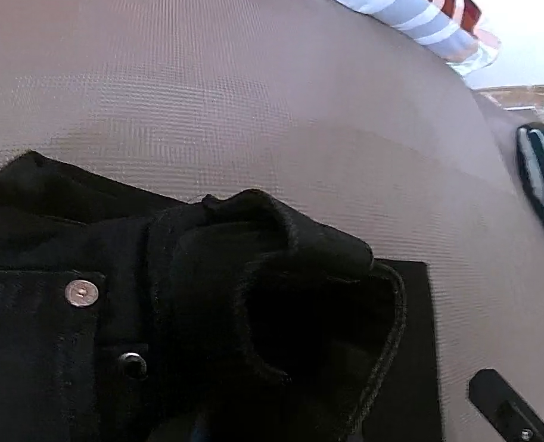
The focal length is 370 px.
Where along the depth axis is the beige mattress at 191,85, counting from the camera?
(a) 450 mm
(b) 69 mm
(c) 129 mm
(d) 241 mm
(d)
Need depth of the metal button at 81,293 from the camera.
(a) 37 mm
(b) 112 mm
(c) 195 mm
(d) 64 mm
(b)
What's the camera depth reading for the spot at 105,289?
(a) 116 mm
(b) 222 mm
(a)
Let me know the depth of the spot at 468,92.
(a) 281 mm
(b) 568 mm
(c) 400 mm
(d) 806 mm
(b)
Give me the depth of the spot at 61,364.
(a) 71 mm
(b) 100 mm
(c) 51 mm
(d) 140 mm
(b)
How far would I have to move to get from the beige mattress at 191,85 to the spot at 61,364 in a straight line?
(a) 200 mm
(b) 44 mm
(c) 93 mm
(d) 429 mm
(a)
